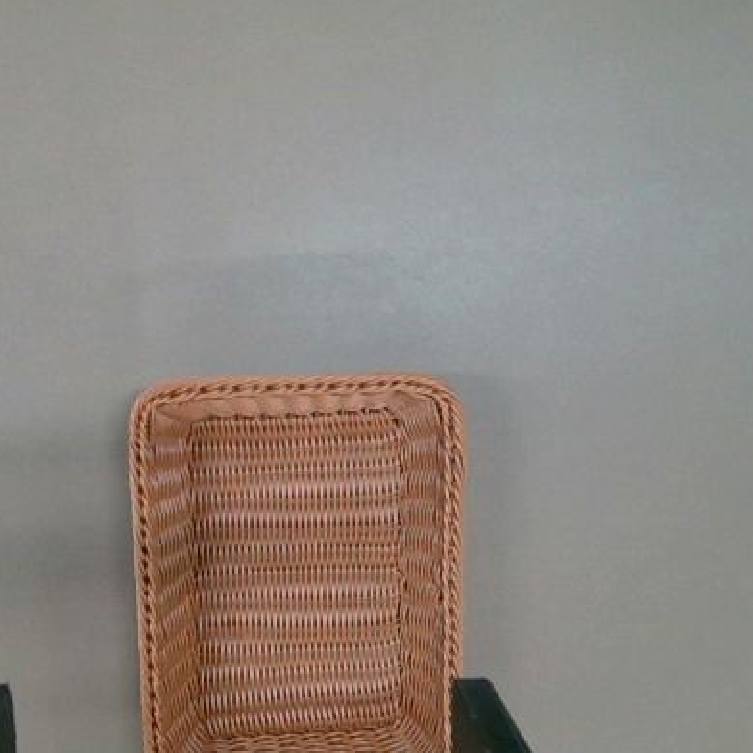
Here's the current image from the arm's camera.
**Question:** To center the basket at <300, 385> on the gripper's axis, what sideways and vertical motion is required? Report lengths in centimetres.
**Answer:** right: 2.8 centimetres and up: 4.3 centimetres

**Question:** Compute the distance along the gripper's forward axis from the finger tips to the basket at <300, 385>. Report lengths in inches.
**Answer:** 15.7 inches

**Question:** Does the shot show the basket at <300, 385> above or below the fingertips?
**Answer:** above

